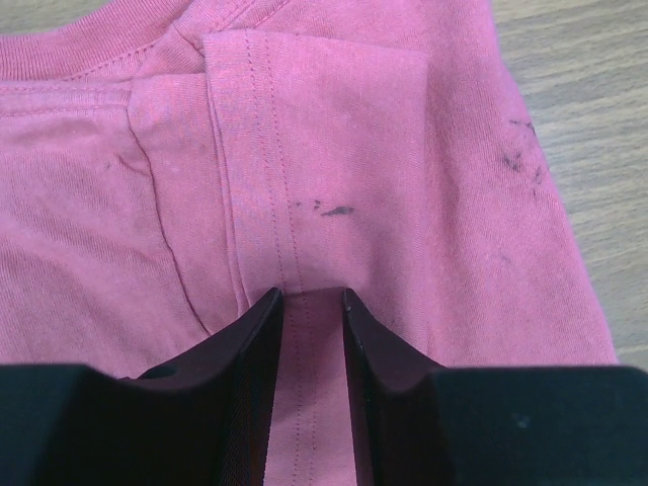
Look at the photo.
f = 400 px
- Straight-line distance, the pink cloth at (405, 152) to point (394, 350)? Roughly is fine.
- Approx. 84 mm
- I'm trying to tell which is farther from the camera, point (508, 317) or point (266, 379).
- Point (508, 317)
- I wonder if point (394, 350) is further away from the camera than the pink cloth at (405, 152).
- No
